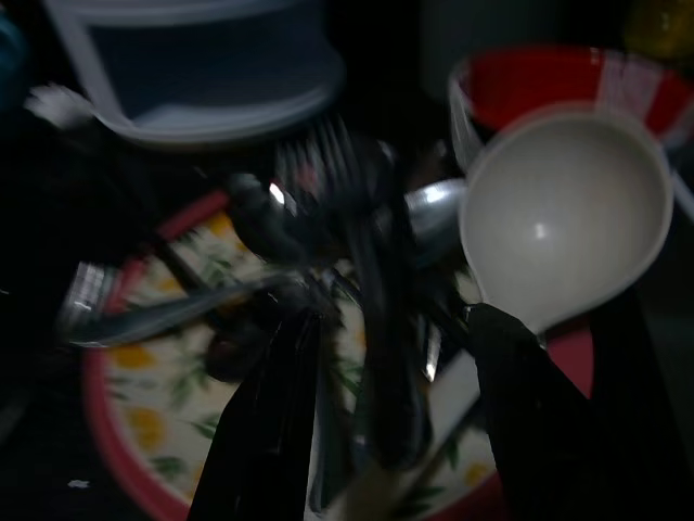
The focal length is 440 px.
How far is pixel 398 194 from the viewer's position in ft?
0.767

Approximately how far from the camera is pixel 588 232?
168 millimetres

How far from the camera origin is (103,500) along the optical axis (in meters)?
0.162

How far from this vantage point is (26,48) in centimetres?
37.8

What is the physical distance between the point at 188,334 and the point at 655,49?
1.430 ft

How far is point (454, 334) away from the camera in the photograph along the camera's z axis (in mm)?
176

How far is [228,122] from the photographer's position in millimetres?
347

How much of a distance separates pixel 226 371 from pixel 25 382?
101 millimetres

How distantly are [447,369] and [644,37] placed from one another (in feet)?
1.246

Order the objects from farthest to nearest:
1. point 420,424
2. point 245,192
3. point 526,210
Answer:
point 245,192 → point 526,210 → point 420,424

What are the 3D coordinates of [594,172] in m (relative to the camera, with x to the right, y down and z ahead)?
(0.093, -0.032, 0.166)

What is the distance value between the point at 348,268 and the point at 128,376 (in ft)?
0.354

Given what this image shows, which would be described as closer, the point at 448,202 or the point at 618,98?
the point at 448,202

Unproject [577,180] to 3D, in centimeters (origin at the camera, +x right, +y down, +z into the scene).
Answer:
(8.9, -3.0, 17.1)

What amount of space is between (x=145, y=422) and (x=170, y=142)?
245mm

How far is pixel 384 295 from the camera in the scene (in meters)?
0.189

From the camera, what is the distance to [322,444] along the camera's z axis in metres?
0.158

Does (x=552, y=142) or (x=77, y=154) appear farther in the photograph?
(x=77, y=154)

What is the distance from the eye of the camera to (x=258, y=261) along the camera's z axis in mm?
232

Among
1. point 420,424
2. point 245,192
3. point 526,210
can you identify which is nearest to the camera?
point 420,424

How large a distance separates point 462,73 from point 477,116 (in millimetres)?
49

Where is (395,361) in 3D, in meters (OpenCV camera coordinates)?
(0.017, 0.039, 0.166)

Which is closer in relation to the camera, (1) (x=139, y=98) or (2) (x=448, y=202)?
(2) (x=448, y=202)
